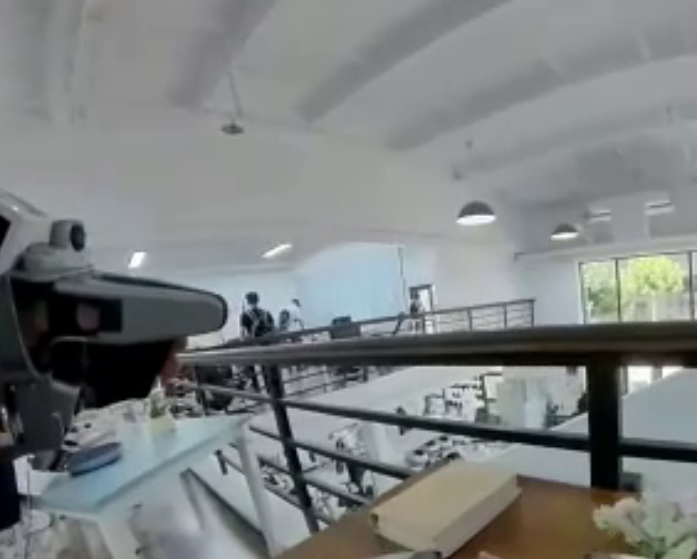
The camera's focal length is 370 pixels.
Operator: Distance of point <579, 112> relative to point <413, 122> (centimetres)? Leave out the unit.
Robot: 226.9
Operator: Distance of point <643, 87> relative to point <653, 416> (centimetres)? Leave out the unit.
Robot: 418.3
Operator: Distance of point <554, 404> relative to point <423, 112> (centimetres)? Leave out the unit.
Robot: 657.8
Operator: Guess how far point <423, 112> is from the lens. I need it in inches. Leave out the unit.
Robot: 195.6
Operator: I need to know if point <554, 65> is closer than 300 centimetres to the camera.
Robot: no
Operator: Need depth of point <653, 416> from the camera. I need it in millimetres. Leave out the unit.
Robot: 1454
